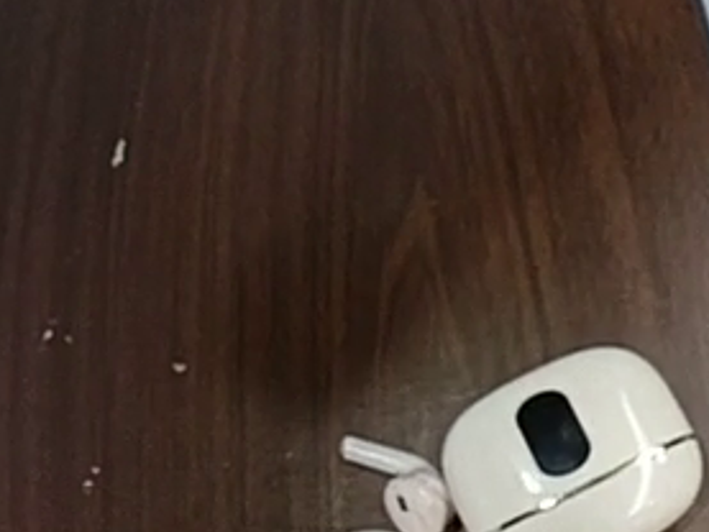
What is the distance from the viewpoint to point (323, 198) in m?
0.24

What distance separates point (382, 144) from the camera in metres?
0.24

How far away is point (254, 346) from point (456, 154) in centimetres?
7.5

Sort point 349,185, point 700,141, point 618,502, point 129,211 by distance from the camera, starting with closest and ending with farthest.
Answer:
point 618,502 < point 700,141 < point 349,185 < point 129,211

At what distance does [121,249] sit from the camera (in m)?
0.26

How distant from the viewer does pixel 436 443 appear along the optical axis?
205 millimetres

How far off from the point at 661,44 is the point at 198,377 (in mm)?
157

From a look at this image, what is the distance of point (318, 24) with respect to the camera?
26.3 centimetres

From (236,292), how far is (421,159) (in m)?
0.06

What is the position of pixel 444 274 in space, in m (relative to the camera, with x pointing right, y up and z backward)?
(0.023, -0.002, -0.220)

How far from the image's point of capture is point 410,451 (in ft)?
0.68

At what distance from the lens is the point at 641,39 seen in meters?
0.22

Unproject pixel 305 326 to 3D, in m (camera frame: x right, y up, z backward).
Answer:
(-0.013, -0.016, -0.228)

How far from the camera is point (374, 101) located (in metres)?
0.24

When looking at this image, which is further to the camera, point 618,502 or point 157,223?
point 157,223

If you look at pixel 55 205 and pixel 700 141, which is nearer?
pixel 700 141

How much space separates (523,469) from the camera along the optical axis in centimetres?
17.6

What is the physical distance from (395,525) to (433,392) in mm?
34

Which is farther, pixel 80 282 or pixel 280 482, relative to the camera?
pixel 80 282

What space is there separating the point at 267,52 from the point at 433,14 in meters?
0.05

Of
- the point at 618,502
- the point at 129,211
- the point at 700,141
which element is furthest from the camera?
the point at 129,211

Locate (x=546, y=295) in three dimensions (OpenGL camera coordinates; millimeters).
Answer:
(47, -7, -209)

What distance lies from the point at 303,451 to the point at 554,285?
0.08 metres
